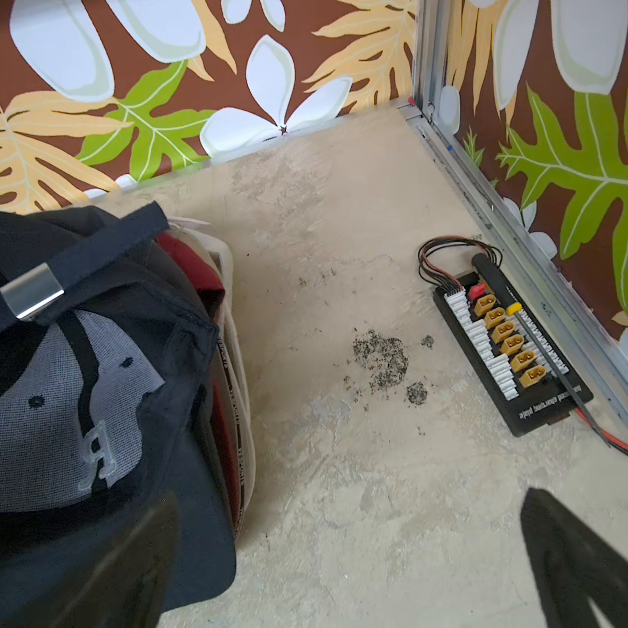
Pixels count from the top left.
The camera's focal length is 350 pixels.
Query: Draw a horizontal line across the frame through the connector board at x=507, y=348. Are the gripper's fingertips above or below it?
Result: Below
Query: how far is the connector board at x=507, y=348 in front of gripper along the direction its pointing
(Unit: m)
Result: About 0.193 meters
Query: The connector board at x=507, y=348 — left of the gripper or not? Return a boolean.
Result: False
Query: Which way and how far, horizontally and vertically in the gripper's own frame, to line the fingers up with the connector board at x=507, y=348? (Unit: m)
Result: 0.133 meters right, 0.070 meters down
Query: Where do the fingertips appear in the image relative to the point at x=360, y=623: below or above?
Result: Above
